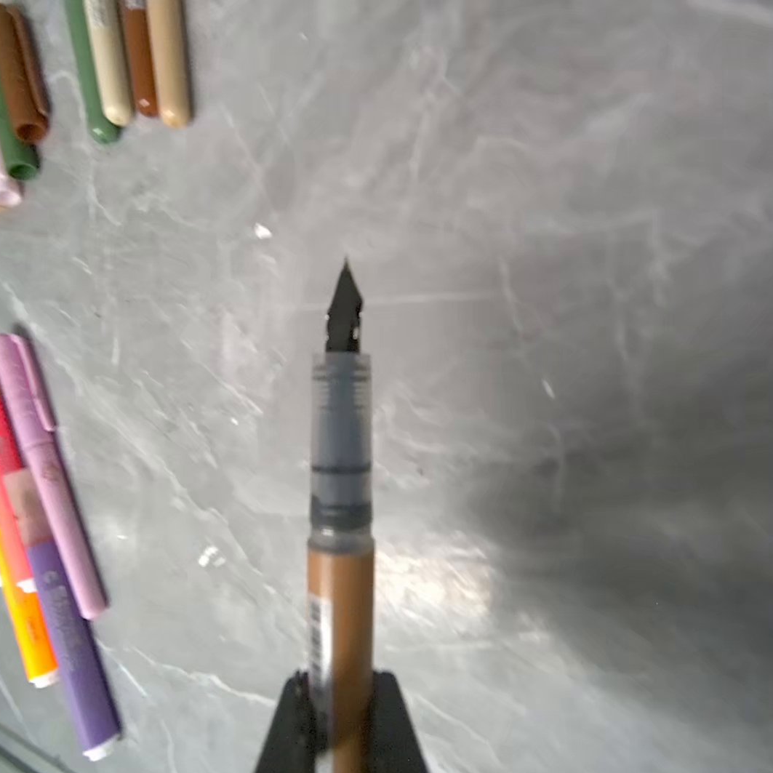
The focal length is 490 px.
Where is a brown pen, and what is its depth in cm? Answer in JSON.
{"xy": [339, 507], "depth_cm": 7.9}
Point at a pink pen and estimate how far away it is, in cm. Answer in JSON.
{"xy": [24, 395], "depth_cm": 23.3}
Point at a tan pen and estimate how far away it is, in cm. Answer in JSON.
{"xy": [169, 92], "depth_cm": 16.7}
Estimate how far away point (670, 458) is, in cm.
10.7
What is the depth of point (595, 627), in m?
0.118
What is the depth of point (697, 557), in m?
0.106
